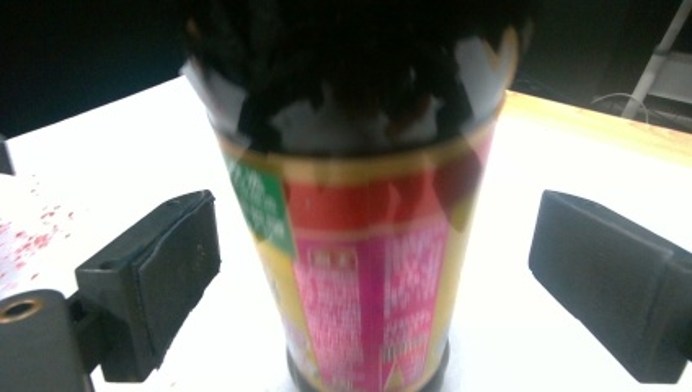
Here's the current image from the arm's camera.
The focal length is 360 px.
What is the Euclidean distance between point (593, 348) and the bottle located at (368, 245)? Tell me briefly.
roughly 155 mm
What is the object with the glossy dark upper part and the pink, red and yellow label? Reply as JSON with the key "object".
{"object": "bottle or jar"}
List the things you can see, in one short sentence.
I can see a dark container with a colourful label, a white tabletop with reddish marks on the left, and two dark gripper jaws.
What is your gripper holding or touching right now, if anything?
Nothing; its jaws are open
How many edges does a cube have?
Twelve edges
